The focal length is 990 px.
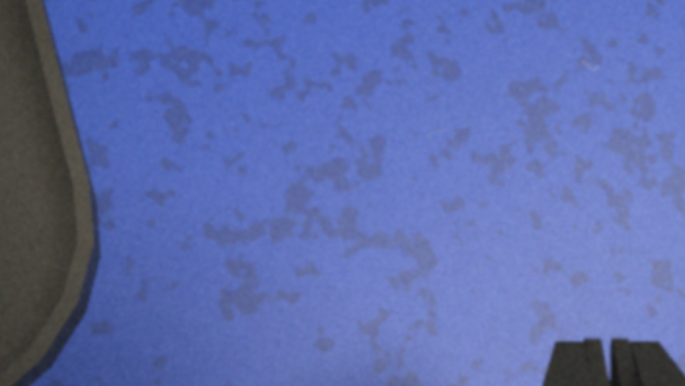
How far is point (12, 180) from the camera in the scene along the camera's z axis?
0.176 metres

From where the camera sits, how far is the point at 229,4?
0.192 meters

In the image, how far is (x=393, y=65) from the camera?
0.192m

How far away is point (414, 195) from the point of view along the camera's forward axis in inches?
7.32

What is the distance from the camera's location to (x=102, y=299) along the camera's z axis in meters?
0.175

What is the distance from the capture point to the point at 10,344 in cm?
16.9

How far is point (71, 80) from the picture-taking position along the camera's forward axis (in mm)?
185
